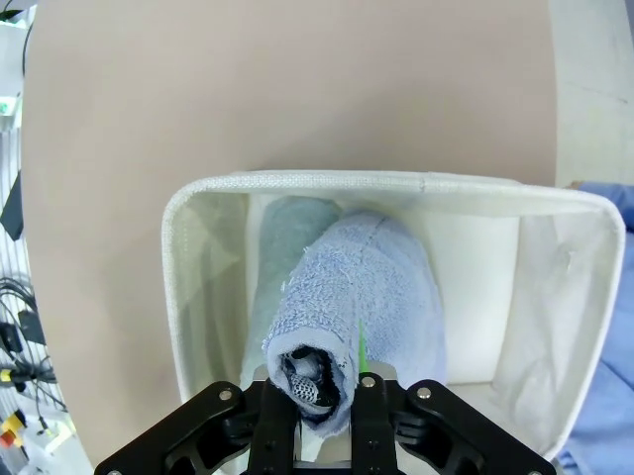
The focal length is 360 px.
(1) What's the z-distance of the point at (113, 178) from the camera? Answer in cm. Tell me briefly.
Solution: In this image, the depth of the point at (113, 178) is roughly 32.1 cm.
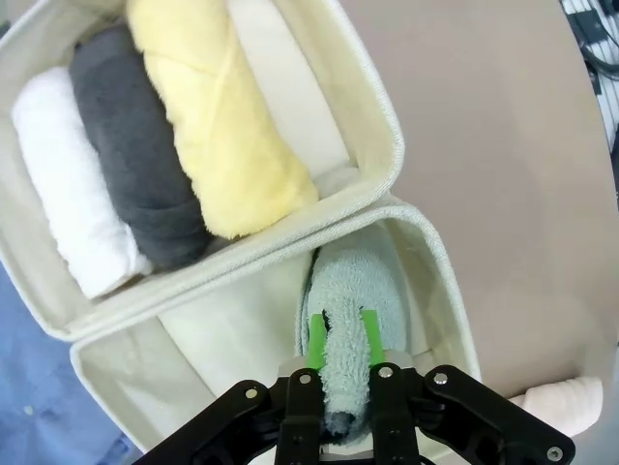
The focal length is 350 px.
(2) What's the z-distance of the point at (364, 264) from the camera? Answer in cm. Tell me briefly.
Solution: In this image, the depth of the point at (364, 264) is roughly 18.7 cm.
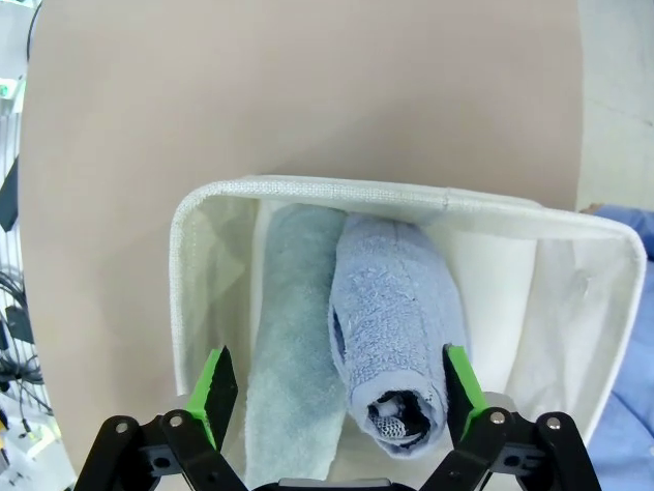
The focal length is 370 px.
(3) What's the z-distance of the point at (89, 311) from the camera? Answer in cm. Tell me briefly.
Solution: In this image, the depth of the point at (89, 311) is roughly 35.1 cm.
